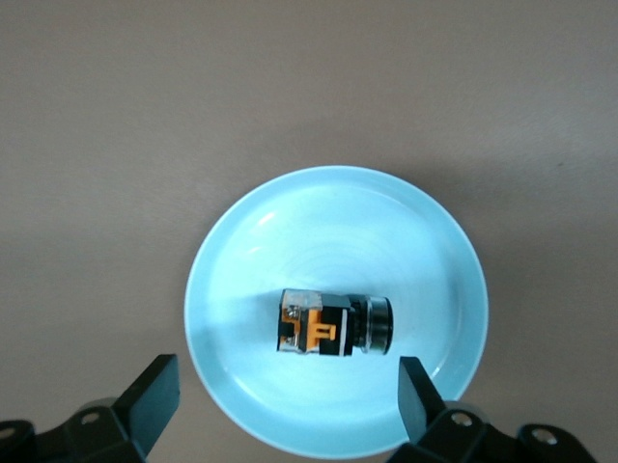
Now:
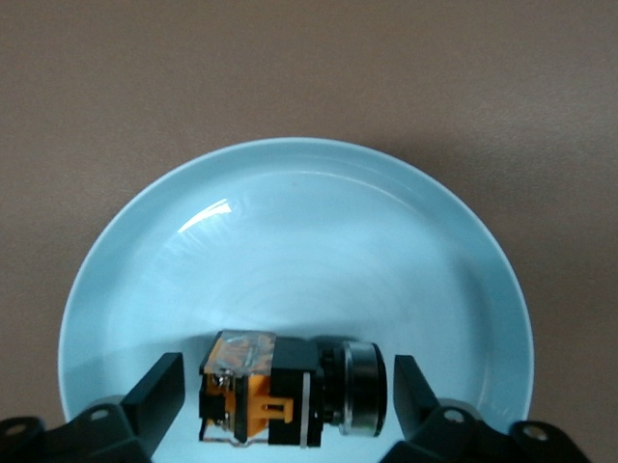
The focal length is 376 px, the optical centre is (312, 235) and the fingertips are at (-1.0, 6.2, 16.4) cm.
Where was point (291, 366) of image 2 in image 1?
[335, 305]
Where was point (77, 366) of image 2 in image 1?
[195, 307]
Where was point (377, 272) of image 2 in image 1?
[388, 253]
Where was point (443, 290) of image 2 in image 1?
[431, 266]
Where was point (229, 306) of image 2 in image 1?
[290, 273]
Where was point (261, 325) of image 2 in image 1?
[310, 286]
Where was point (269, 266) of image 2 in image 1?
[317, 247]
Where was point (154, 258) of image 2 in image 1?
[243, 240]
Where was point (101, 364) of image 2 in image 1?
[207, 308]
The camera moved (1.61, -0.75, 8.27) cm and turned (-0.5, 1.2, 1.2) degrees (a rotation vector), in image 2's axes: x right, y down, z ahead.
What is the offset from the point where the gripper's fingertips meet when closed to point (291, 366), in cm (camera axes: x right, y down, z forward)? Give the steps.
In image 1: (335, 305)
Lens distortion: small
With the camera's turn undone = (335, 305) rotated by (0.5, -1.2, -1.2) degrees = (328, 301)
Disparity in y = 301 - 366 = -65 px
Pixels from centre = 301 - 235 = 66 px
Depth = (focal length * move down - pixels from centre * move ahead) / disparity = (376 * (-0.75) - 66 * 8.27) / (-65) = (-282 - 545.82) / (-65) = -827.82 / (-65) = 12.7 cm
Right of the camera = (x - centre x) * depth / focal length = (291 - 312) * 12.7 / 376 = -0.7 cm
Down from the camera = (y - centre y) * depth / focal length = (366 - 235) * 12.7 / 376 = 4.4 cm
Offset = (right, down, depth) - fingertips = (-0.7, 4.4, 12.7) - (-1.0, 6.2, 16.4) = (0.3, -1.8, -3.7) cm
Between the fingers? no
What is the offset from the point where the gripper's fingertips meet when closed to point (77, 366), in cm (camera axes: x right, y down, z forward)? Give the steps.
In image 1: (195, 307)
Lens distortion: small
With the camera's turn undone = (195, 307) rotated by (0.5, -1.2, -1.2) degrees = (188, 307)
Disparity in x = 188 - 77 = 111 px
Pixels from centre = 188 - 312 = -124 px
Depth = (focal length * move right - pixels from centre * move ahead) / disparity = (376 * 1.61 - (-124) * 8.27) / 111 = (605.36 - (-1025.48)) / 111 = 1630.84 / 111 = 14.7 cm
Right of the camera ~ -9.3 cm
Down from the camera ~ 5.2 cm
Offset = (right, down, depth) - fingertips = (-9.3, 5.2, 14.7) - (-1.0, 6.2, 16.4) = (-8.3, -1.0, -1.7) cm
Between the fingers? no
